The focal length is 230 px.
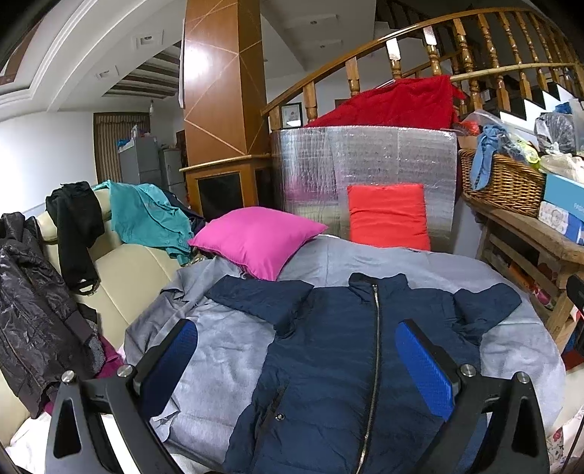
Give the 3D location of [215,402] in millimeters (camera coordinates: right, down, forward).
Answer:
(-153, 321, 352)

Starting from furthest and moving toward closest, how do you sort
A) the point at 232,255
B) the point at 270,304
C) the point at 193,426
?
the point at 232,255 → the point at 270,304 → the point at 193,426

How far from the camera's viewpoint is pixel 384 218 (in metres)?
1.032

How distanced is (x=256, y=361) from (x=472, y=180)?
93.3 cm

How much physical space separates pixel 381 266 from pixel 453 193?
2.116 ft

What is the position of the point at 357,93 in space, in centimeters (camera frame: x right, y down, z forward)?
(34.6, -77.5, 104.0)

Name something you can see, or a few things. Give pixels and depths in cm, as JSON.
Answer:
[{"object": "navy blue zip-front padded jacket", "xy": [333, 358], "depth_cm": 42.0}, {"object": "grey cloth-covered bed", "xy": [227, 358], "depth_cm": 46.0}, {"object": "silver foil insulation sheet", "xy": [363, 157], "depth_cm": 110.6}, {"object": "cream sofa", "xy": [132, 271], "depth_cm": 63.1}, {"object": "orange-red cushion", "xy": [389, 216], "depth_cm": 102.7}, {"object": "magenta square cushion", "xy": [257, 237], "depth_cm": 75.4}]

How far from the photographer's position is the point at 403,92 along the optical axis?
0.926 metres

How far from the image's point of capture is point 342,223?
1.264m

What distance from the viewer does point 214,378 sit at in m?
0.407

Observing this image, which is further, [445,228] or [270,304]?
[445,228]

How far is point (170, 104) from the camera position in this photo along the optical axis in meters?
3.951

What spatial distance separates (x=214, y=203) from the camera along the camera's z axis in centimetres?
120.0

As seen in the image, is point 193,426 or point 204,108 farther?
point 204,108

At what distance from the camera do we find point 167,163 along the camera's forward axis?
3.970 m

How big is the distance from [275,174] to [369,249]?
65.8cm

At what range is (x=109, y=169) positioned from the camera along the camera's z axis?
3.146 metres

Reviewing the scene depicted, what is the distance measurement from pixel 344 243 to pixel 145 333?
2.617 ft
